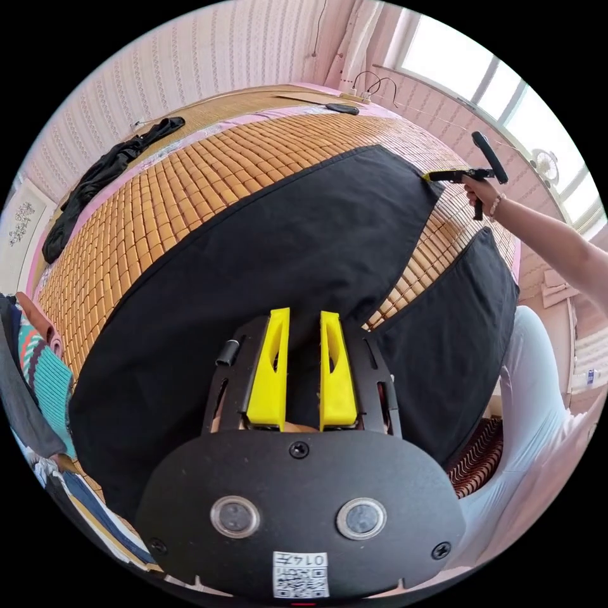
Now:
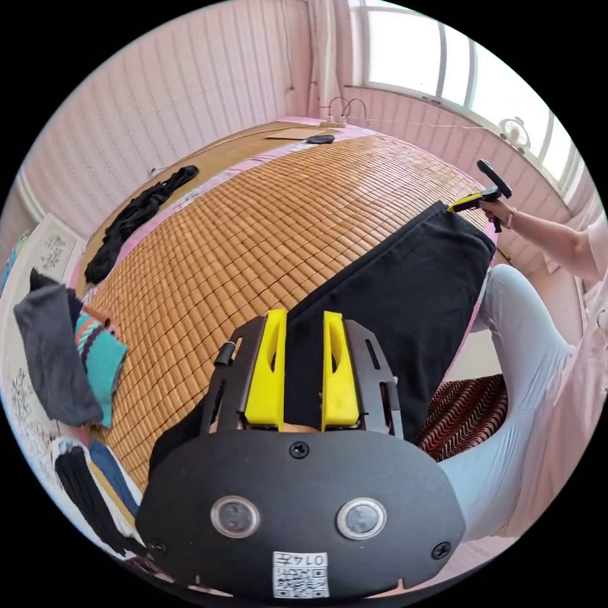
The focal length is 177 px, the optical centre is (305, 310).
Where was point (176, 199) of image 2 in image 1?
[148, 155]
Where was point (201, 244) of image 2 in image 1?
[162, 221]
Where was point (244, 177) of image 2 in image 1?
[241, 131]
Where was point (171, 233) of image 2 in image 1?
[128, 201]
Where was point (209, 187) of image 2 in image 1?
[191, 141]
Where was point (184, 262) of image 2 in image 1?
[133, 250]
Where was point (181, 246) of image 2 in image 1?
[134, 223]
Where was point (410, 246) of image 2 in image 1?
[458, 274]
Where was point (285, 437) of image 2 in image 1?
on the gripper
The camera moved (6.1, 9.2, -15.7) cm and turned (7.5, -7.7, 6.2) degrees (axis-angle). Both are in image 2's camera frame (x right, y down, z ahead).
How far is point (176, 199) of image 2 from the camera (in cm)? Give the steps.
Same point in image 1: (148, 155)
Lens distortion: too large to triangulate
Depth by eye ≈ 63.0 cm
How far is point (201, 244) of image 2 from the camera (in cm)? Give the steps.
Same point in image 1: (162, 221)
Lens distortion: too large to triangulate
Depth by eye ≈ 45.1 cm
